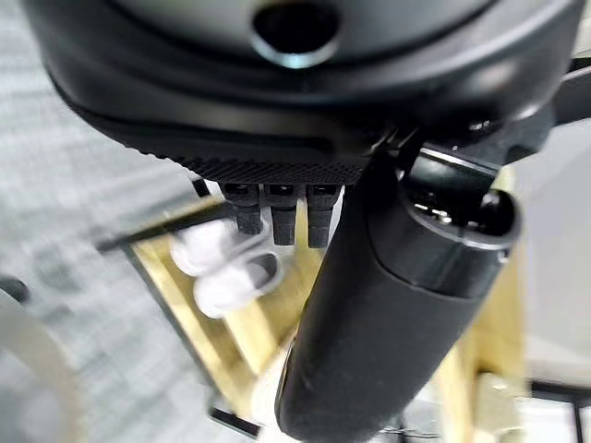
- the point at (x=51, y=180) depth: 22 inches.
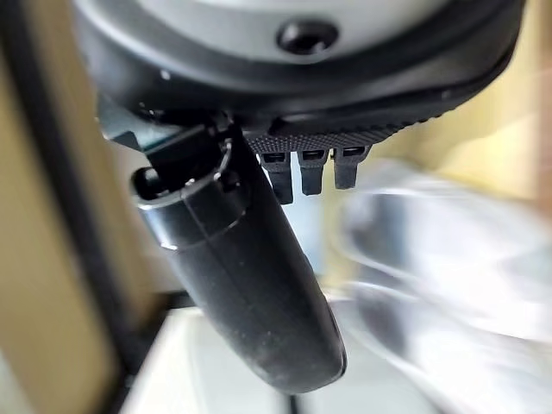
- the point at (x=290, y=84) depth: 2 inches.
